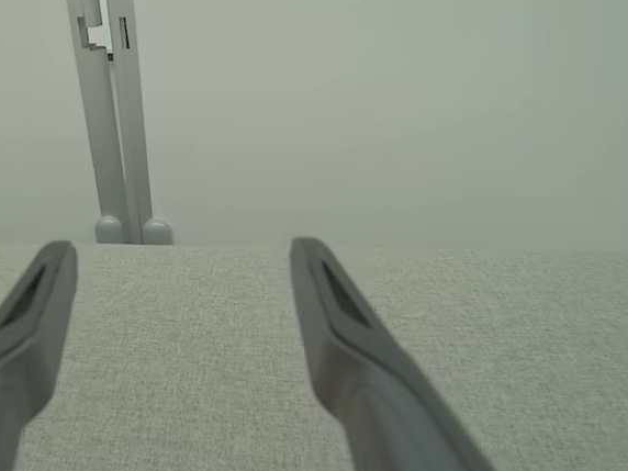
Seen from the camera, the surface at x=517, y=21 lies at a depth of 61.7 cm.
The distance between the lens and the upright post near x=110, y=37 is 58.6 cm.
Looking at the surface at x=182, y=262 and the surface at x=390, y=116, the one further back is the surface at x=390, y=116.
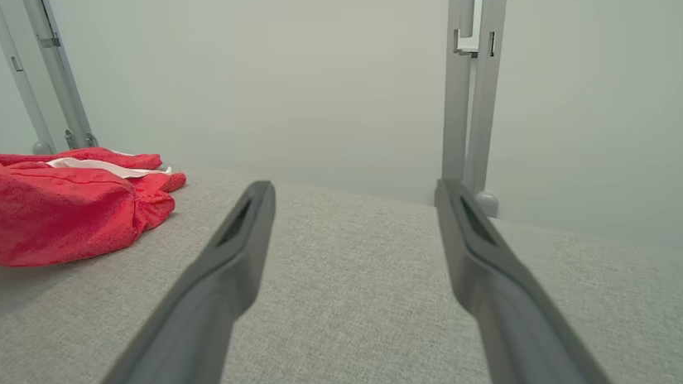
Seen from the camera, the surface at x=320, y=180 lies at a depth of 83.9 cm.
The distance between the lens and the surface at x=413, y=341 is 27.1 cm.
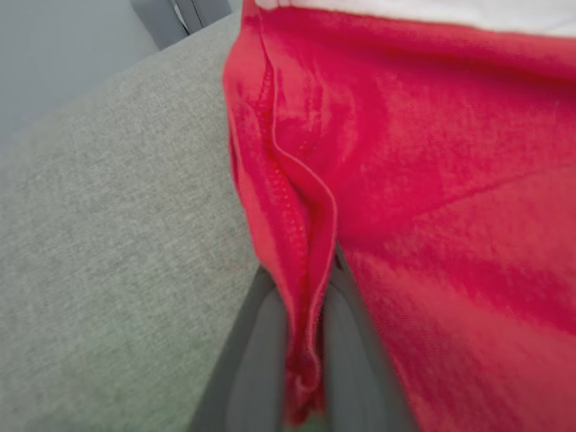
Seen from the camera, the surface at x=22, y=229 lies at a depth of 10.5 cm.
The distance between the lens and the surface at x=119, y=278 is 9.5 cm.
